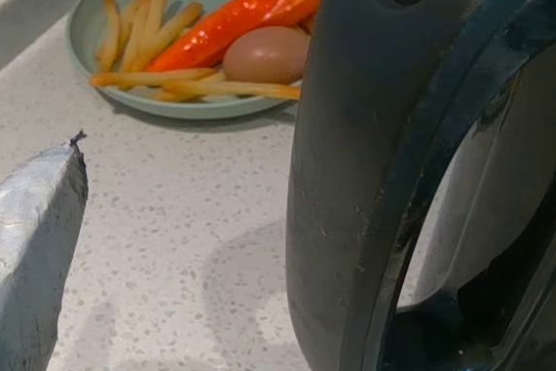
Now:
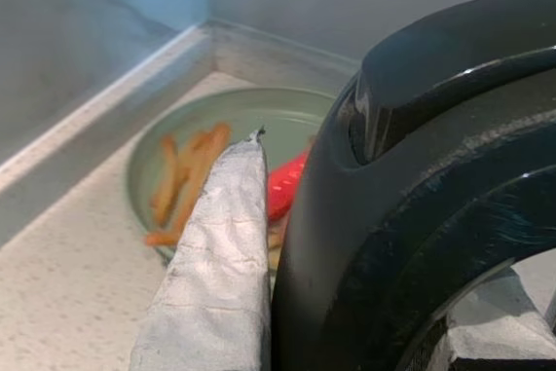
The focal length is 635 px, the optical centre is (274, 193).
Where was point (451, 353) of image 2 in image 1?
on the gripper
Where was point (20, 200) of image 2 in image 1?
out of view
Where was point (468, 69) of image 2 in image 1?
on the gripper
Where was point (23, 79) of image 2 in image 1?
out of view
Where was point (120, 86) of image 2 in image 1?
out of view
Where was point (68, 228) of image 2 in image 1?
[17, 90]
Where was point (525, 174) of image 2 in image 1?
on the gripper
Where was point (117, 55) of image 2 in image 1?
out of view
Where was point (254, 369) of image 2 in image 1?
on the gripper
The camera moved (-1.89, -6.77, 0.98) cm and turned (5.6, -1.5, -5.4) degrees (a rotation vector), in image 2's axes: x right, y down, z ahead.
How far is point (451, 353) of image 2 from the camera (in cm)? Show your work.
Same point in image 1: it moves with the camera, so can't triangulate
Estimated depth ≈ 8.5 cm
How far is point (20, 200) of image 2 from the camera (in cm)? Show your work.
Same point in image 1: out of view, so can't triangulate
Estimated depth ≈ 41.7 cm
